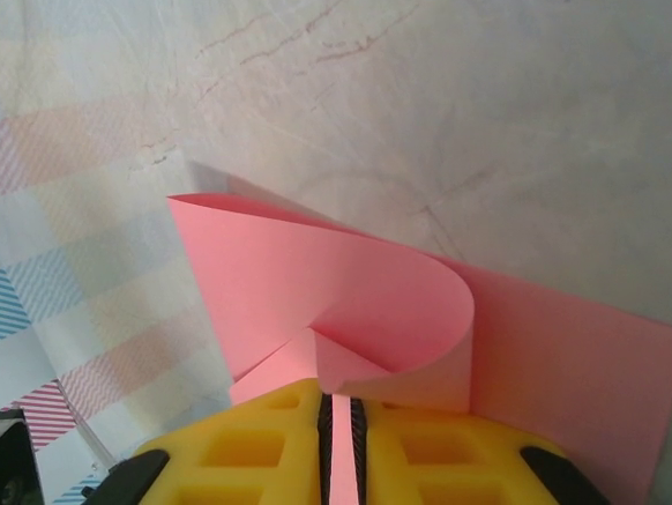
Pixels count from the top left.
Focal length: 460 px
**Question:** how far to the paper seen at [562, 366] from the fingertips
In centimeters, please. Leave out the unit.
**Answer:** 4.8

